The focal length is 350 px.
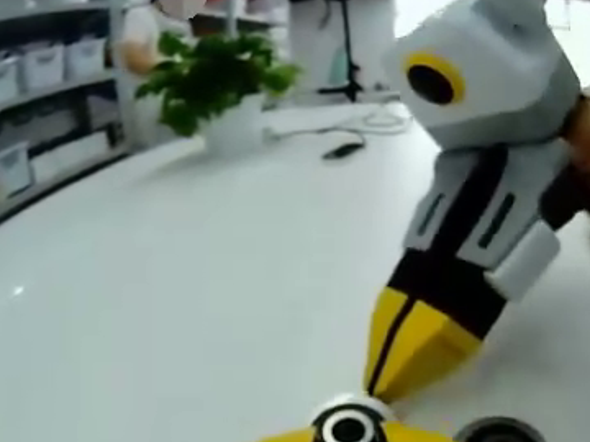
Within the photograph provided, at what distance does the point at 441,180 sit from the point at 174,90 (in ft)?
2.162

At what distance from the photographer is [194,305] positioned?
0.247 metres

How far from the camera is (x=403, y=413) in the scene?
0.446 feet

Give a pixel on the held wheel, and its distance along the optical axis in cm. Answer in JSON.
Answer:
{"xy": [348, 436], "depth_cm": 11.4}

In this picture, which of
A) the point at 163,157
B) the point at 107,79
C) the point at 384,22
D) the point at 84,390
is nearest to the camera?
the point at 84,390

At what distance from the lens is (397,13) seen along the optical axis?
445.4cm

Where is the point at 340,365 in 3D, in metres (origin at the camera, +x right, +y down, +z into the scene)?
(0.023, 0.077, 0.172)

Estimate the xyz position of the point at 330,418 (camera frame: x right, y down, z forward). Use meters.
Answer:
(0.012, 0.078, 0.122)

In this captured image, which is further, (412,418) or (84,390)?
(84,390)

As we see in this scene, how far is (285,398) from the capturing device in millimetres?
156

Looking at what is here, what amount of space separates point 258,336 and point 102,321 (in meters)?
0.140

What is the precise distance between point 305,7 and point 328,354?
5680 mm

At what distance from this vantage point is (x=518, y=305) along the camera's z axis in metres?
0.188

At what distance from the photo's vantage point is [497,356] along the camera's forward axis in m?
0.155

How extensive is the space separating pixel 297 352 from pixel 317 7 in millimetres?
5610

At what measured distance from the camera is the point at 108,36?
6.681ft

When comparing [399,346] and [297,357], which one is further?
[297,357]

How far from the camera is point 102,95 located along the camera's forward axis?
8.067 feet
